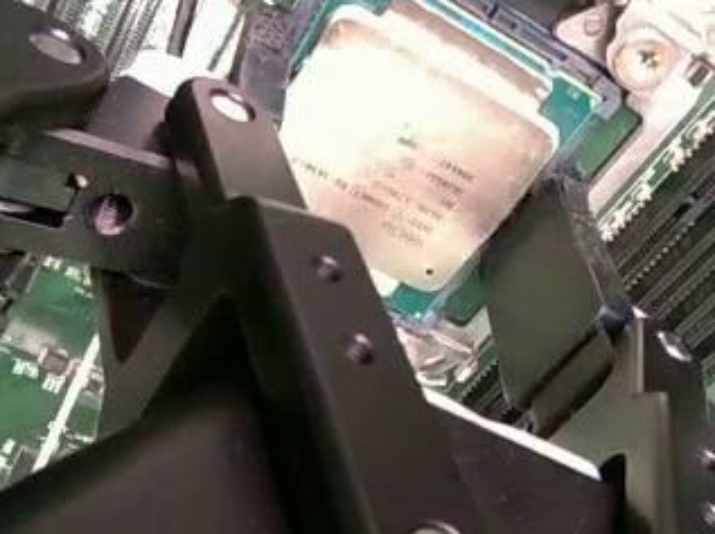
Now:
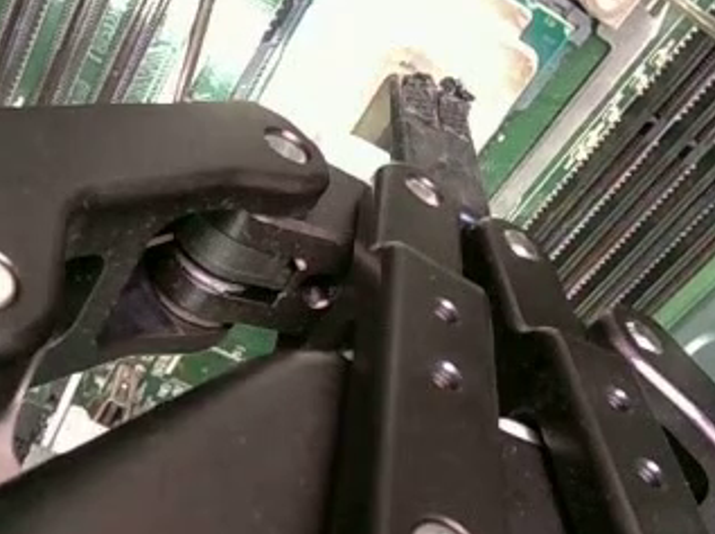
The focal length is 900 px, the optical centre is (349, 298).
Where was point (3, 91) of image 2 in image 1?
out of view
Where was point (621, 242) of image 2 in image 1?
hidden
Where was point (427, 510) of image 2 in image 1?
on the gripper
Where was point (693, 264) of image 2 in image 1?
out of view
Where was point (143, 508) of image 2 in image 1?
on the gripper
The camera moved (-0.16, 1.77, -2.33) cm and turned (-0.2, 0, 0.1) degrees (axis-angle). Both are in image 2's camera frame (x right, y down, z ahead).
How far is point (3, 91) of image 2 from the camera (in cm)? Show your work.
Match in image 1: out of view, so can't triangulate
Estimated depth ≈ 17.6 cm
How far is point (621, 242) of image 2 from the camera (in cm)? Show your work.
Match in image 1: hidden, so can't triangulate
Estimated depth ≈ 19.6 cm
